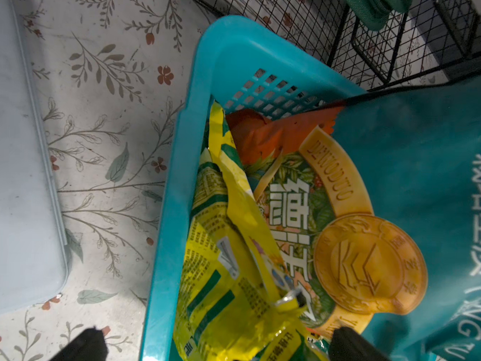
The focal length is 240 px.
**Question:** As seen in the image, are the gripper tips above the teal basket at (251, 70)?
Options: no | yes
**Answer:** no

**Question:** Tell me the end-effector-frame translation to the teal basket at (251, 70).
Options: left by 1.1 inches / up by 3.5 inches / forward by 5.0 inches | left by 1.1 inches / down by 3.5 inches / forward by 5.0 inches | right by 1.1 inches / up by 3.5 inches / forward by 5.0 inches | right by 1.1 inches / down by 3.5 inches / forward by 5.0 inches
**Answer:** right by 1.1 inches / up by 3.5 inches / forward by 5.0 inches

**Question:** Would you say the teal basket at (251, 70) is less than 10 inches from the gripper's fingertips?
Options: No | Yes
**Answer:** Yes

